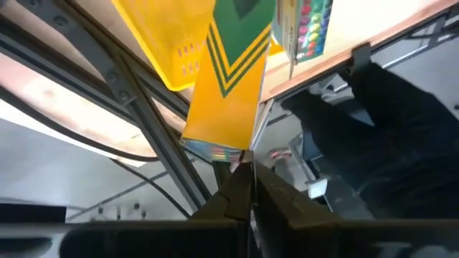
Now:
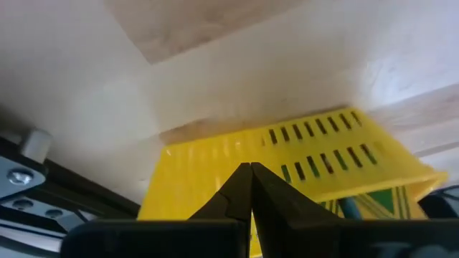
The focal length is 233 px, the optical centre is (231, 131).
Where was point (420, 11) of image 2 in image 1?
out of view
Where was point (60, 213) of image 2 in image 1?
[64, 21]
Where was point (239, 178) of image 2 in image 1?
on the gripper
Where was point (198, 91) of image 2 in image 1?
out of view
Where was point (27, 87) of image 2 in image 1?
out of view
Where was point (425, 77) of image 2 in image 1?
out of view
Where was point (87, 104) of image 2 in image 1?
out of view
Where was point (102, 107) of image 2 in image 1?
out of view
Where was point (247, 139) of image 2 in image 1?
out of view
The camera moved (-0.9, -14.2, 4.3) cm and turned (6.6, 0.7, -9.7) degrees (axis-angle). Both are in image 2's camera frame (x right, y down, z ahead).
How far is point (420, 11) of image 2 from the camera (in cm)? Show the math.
Same point in image 1: out of view, so can't triangulate
Estimated depth ~ 10.0 cm
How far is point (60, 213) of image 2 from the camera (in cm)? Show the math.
Same point in image 1: (64, 21)
Lens distortion: small
Without the rotation = (64, 21) rotated by (-6.6, -0.7, 9.7) degrees = (86, 26)
Disparity in y = 26 - 213 = -187 px
Pixels from centre = 26 - 131 = -105 px
Depth = (focal length * move down - pixels from centre * move ahead) / disparity = (233 * (-14.2) - (-105) * 4.3) / (-187) = (-3308.6 - (-451.5)) / (-187) = -2857.1 / (-187) = 15.3 cm
